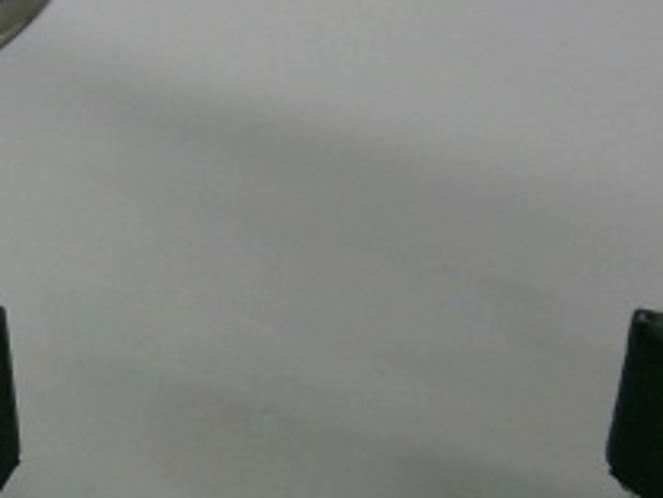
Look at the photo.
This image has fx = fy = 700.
Depth of point (543, 237) from the viewer?
Answer:
Estimated at 15.3 cm.
Depth of point (486, 231) from the viewer?
Answer:
Estimated at 15.2 cm.
Depth of point (20, 474) from the viewer?
Answer:
Estimated at 11.1 cm.
Depth of point (33, 193) from the viewer?
Answer:
Estimated at 14.3 cm.
Depth of point (581, 371) from the viewer?
Answer:
Estimated at 13.7 cm.
Depth of point (384, 4) from the viewer?
Answer:
Estimated at 18.9 cm.
